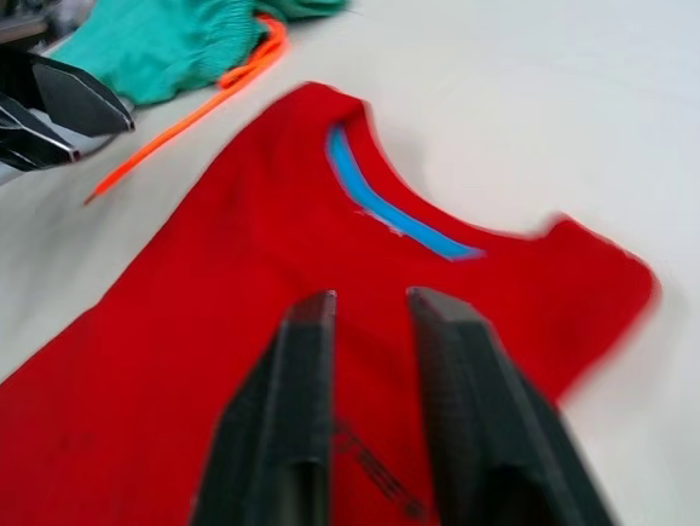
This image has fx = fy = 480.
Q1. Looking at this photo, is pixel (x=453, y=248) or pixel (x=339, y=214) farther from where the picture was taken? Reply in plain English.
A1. Pixel (x=339, y=214) is farther.

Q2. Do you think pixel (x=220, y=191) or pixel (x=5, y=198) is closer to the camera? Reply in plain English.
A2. Pixel (x=220, y=191), I think.

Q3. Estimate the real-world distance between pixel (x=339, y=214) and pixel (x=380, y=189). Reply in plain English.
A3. 22 mm

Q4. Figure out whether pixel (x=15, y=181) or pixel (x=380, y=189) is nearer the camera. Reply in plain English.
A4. That's pixel (x=380, y=189).

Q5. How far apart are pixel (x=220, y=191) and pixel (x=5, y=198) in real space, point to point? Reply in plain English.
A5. 292 mm

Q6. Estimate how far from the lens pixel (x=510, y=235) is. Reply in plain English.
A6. 181 mm.

